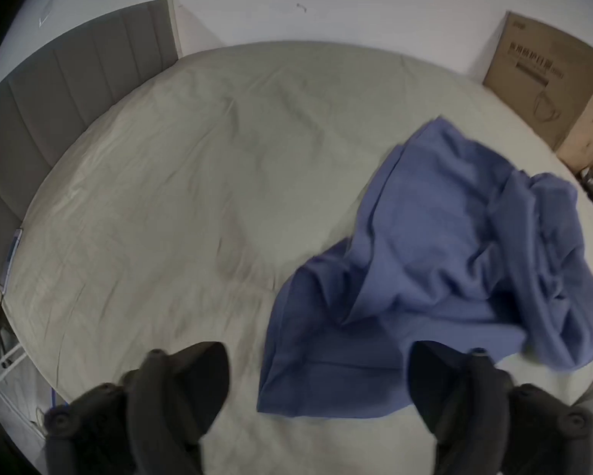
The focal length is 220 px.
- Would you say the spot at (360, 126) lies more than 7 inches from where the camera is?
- yep
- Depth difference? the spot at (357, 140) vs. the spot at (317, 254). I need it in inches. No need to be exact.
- 3 inches.
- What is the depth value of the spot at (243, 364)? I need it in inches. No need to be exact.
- About 5 inches.
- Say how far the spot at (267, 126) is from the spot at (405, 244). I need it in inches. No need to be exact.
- Straight line: 9 inches.
